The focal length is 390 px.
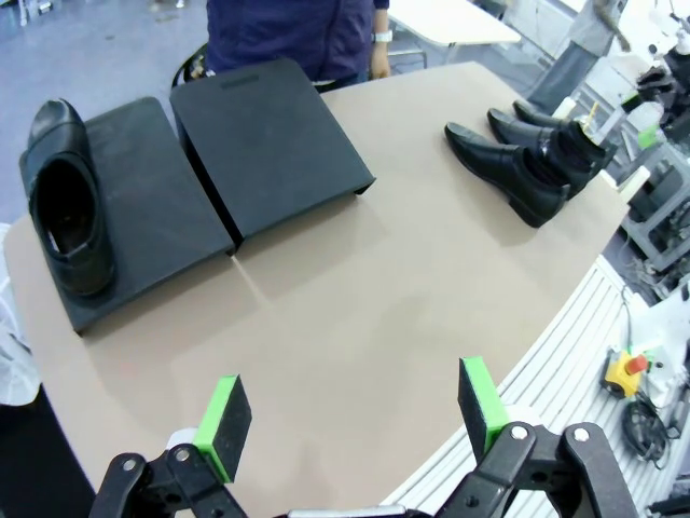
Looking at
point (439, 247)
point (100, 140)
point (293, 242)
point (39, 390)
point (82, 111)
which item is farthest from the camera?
point (82, 111)

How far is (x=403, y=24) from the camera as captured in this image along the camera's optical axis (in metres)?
1.04

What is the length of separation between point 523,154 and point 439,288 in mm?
308

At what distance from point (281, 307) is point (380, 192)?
0.841 feet

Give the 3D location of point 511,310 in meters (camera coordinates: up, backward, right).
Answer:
(-0.069, -0.571, 0.254)

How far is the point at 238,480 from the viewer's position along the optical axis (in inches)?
14.57

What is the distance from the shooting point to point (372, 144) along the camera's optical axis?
68.0 cm

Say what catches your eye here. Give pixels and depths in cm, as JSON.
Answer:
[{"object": "shoe", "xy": [66, 210], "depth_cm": 35.3}, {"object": "stand", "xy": [268, 146], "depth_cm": 50.1}]

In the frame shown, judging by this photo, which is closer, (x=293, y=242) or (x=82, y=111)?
(x=293, y=242)

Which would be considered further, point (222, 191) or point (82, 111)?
point (82, 111)

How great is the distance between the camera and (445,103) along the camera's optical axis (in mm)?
816

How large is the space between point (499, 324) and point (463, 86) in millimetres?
633

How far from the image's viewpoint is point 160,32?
2201 millimetres

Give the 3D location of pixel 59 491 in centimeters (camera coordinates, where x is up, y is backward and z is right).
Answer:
(-53.1, -62.5, -67.8)

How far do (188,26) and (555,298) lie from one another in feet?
9.50

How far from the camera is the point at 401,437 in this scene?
0.44 meters

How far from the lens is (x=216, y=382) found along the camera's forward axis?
0.42 m

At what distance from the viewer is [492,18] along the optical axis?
1.30 meters
